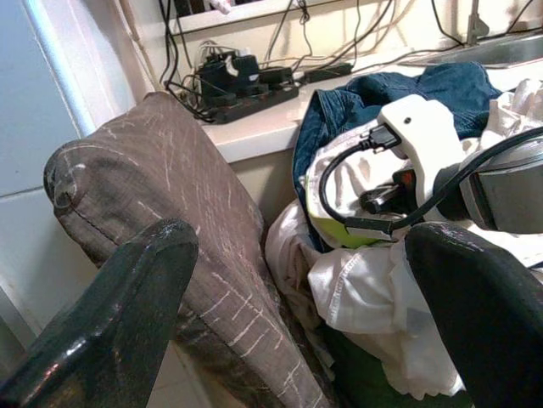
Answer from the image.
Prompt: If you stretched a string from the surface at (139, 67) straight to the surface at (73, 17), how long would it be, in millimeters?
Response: Straight line: 230mm.

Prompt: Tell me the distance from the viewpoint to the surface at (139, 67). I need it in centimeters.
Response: I'd estimate 54.8cm.

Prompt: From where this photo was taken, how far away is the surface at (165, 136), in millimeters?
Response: Looks like 354mm.

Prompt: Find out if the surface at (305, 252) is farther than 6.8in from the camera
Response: yes

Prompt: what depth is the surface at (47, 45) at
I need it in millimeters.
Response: About 275mm from the camera.

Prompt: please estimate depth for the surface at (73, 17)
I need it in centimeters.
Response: 32.3cm, roughly.

